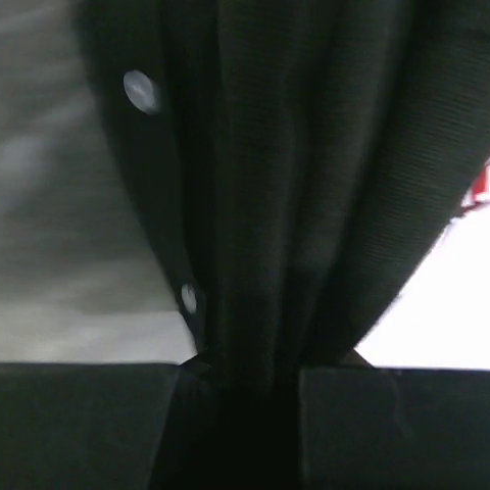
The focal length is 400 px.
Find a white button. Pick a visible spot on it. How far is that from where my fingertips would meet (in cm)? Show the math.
Where the fingertips would meet: pixel (290, 292), depth ~ 14.9 cm
White button: pixel (139, 87), depth ~ 14.6 cm
Ahead = object depth - fingertip depth = 14.6 - 14.9 = -0.3 cm
Right of the fingertips ~ -5.5 cm
Down from the fingertips ~ -7.6 cm
Straight-line distance = sqrt(ahead**2 + right**2 + down**2) = sqrt((-0.3)**2 + (-5.5)**2 + (-7.6)**2) = 9.4 cm
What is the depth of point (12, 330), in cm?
15.5
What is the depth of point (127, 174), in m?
0.17
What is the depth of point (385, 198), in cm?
8.1
